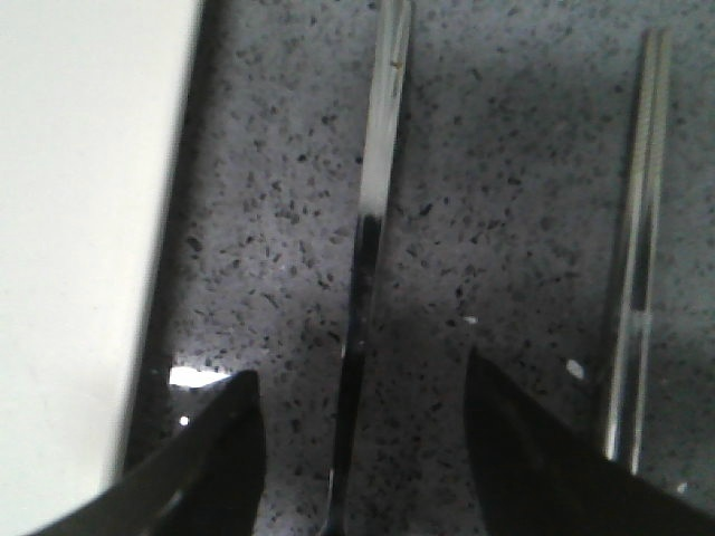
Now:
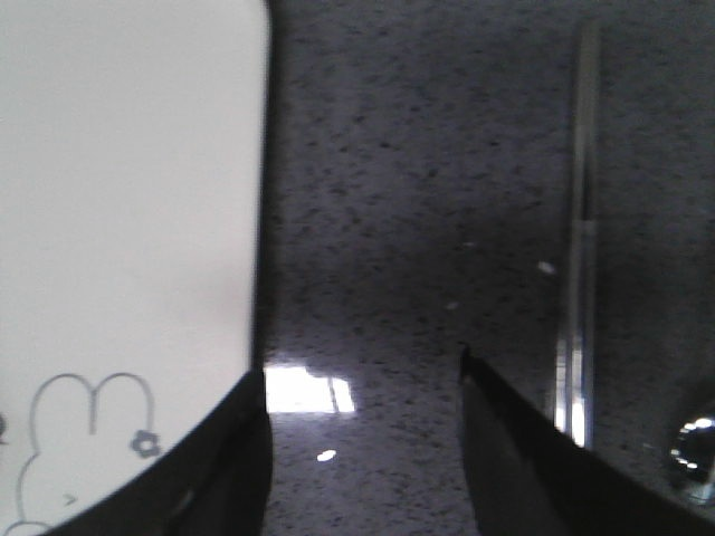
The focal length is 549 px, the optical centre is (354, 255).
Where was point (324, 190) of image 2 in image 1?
[267, 211]
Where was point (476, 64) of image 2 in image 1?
[506, 70]
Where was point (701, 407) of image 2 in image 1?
out of view
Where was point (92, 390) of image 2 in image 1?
out of view
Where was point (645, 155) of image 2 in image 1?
out of view
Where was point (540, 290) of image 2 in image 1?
[563, 403]
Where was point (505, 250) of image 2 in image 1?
[519, 336]
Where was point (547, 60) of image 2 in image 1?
[604, 80]
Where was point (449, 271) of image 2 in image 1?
[435, 356]
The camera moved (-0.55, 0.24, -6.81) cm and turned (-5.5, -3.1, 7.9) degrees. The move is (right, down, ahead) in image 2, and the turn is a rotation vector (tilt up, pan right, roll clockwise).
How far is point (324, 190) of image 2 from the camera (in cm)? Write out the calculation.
Same point in image 1: (267, 211)
Lens distortion: small
With the camera's turn undone = (267, 211) rotated by (5.5, 3.1, -7.9) degrees = (287, 169)
Parallax in x = 287 − 324 = -37 px
Pixels from centre = 287 − 354 = -67 px
Depth = (focal length × move right − pixels from centre × move ahead) ÷ parallax = (549 × (-0.55) − (-67) × (-6.81)) ÷ (-37) = (-301.95 − 456.27) ÷ (-37) = -758.22 ÷ (-37) = 20.5 cm
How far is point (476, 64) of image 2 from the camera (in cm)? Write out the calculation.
Same point in image 1: (506, 70)
Lens distortion: small
With the camera's turn undone = (506, 70) rotated by (5.5, 3.1, -7.9) degrees = (513, -17)
Parallax in y = -17 − 64 = -81 px
Pixels from centre = -17 − 255 = -272 px
Depth = (focal length × move down − pixels from centre × move ahead) ÷ parallax = (549 × 0.24 − (-272) × (-6.81)) ÷ (-81) = (131.76 − 1852.32) ÷ (-81) = -1720.56 ÷ (-81) = 21.2 cm
